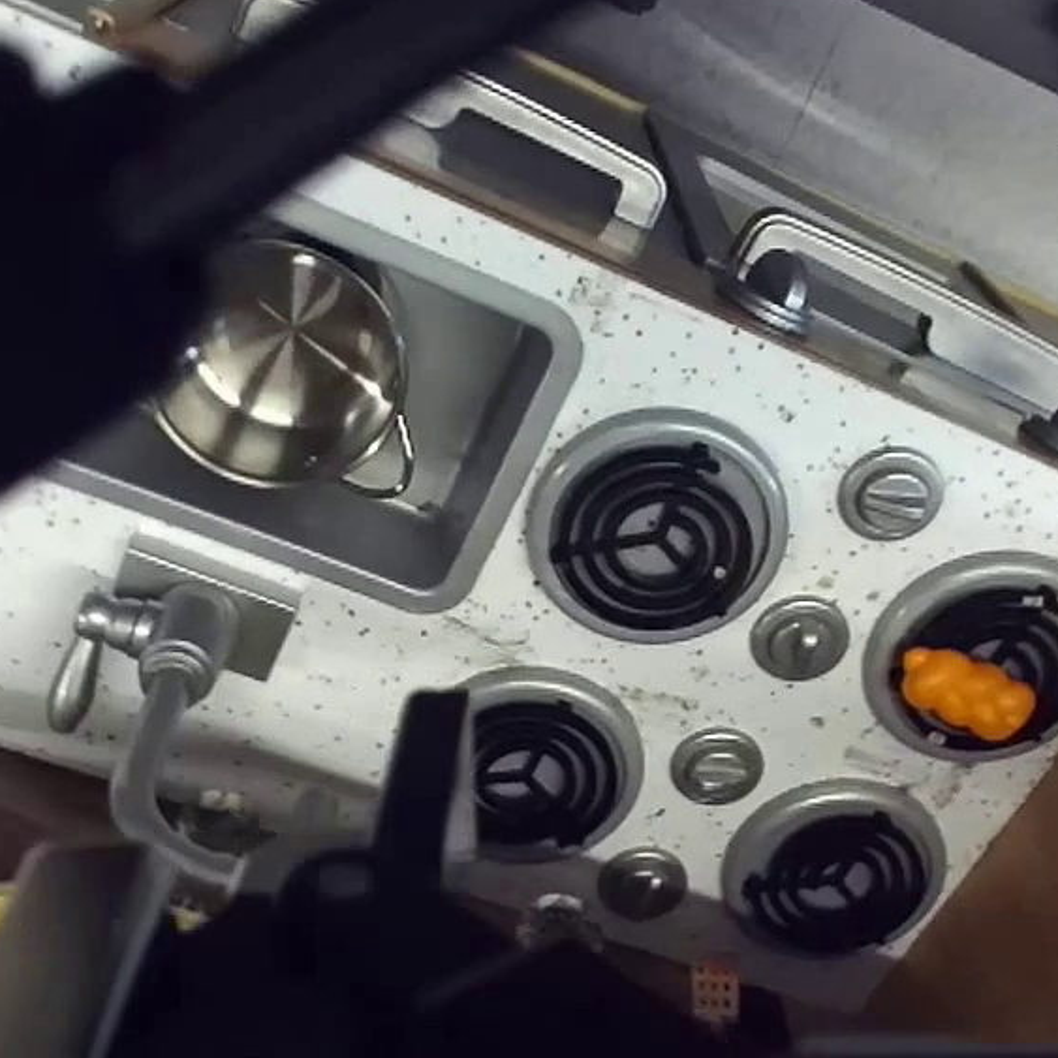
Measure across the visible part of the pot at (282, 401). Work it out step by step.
Actual size ≈ 12.3 cm
Edge pixels: (277, 486), (298, 241)
Size in pixels = √((298 - 277)² + (486 - 241)²) = 246 px
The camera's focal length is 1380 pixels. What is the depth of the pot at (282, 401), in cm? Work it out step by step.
Distance = focal length · actual size / size in pixels = 1380 · 12.3 / 246 = 69.0 cm
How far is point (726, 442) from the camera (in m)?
0.689
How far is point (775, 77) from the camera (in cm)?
119.0
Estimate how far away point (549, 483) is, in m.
0.703
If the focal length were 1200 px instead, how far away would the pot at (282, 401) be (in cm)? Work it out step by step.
Distance = focal length · actual size / size in pixels = 1200 · 12.3 / 246 = 60.0 cm
